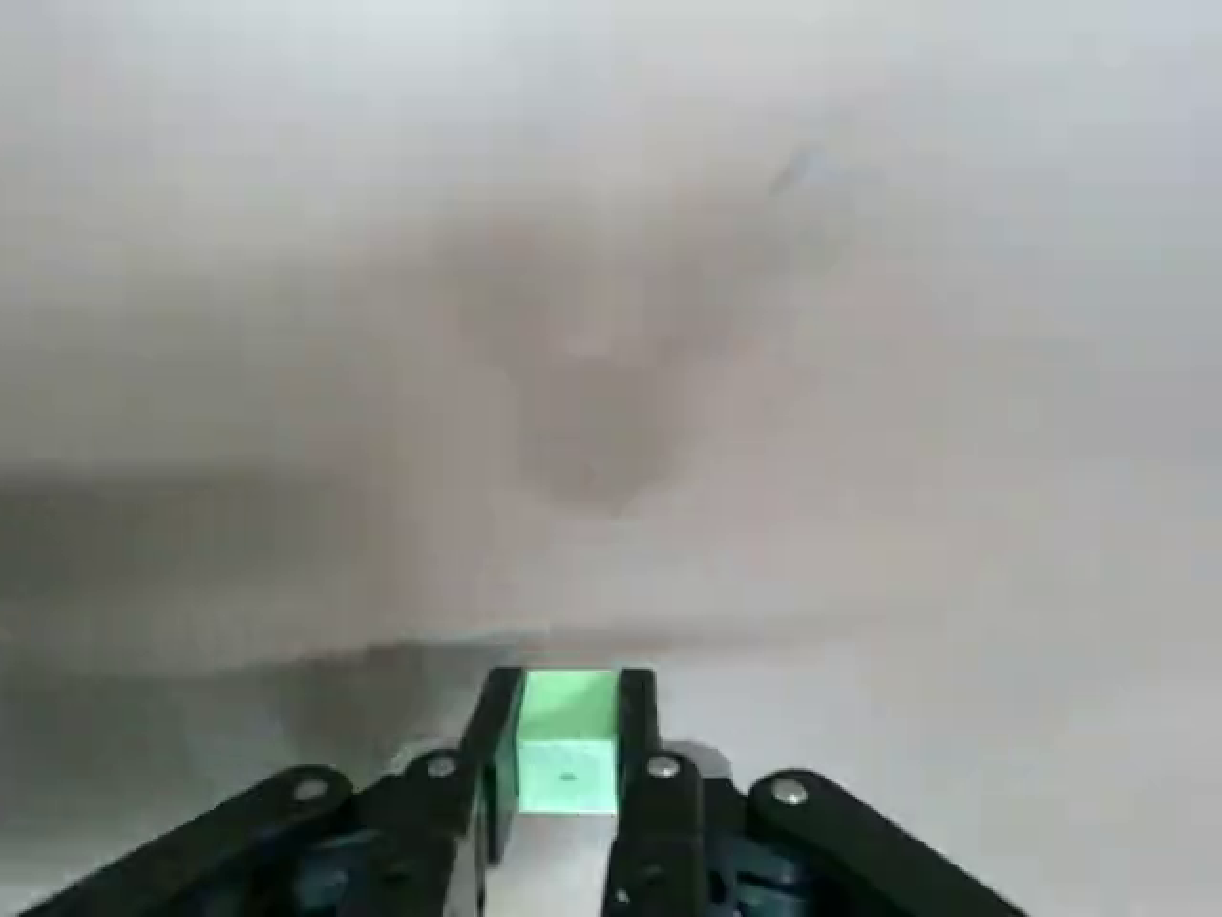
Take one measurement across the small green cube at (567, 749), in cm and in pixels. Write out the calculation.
Physical span ≈ 2.6 cm
Edge pixels: (567, 671), (567, 814)
Apparent span = 814 − 671 = 143 px
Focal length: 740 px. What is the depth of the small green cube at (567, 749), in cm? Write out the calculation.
Distance from the camera = focal length × physical span ÷ apparent span = 740 × 2.6 ÷ 143 = 13.5 cm
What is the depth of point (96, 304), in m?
0.165
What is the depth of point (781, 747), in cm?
21.0
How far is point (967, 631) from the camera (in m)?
0.196
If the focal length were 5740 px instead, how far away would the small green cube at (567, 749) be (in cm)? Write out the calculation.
Distance from the camera = focal length × physical span ÷ apparent span = 5740 × 2.6 ÷ 143 = 104.4 cm
